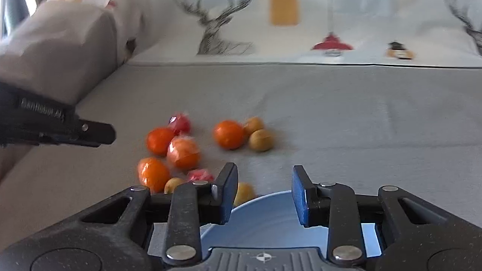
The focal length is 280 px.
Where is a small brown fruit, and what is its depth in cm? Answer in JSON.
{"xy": [262, 140], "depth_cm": 34.0}
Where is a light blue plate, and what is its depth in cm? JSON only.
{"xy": [266, 221], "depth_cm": 24.7}
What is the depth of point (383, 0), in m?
0.532
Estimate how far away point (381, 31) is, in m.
0.550
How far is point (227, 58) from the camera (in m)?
0.549
